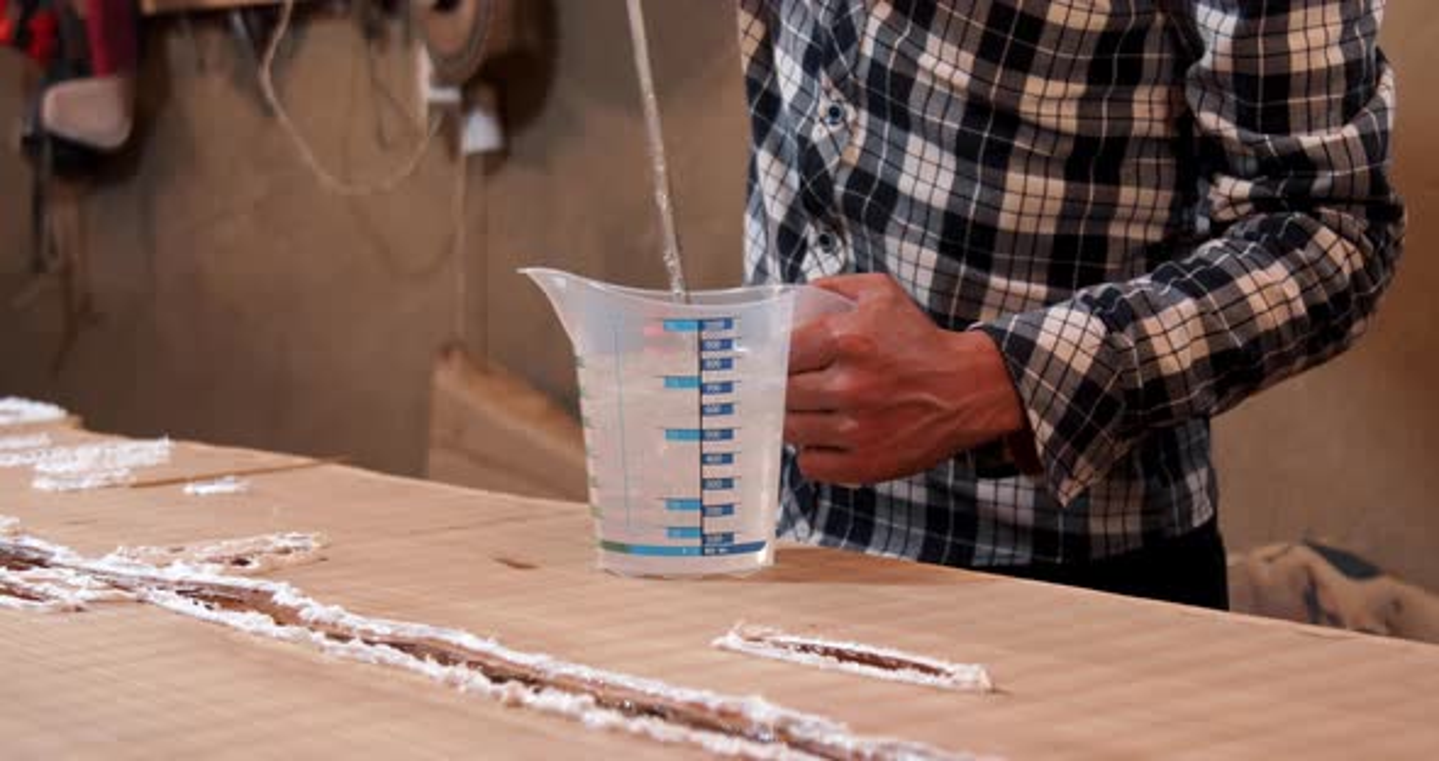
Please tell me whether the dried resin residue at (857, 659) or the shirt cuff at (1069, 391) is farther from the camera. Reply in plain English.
the shirt cuff
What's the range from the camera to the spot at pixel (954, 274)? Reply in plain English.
Its depth is about 5.2 ft.
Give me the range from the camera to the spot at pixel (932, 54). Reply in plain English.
5.2 ft.
